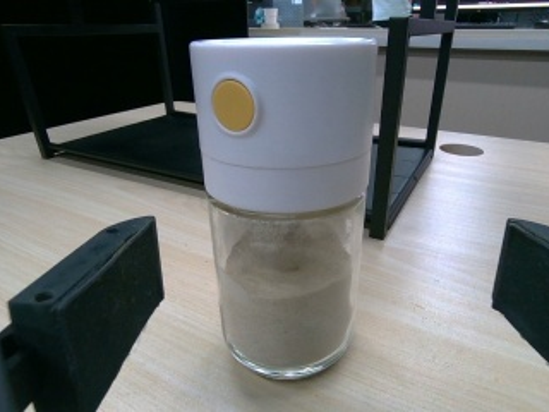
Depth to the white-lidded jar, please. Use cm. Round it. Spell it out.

ten centimetres

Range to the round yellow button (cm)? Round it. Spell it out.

ten centimetres

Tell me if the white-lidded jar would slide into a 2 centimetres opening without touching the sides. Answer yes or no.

no

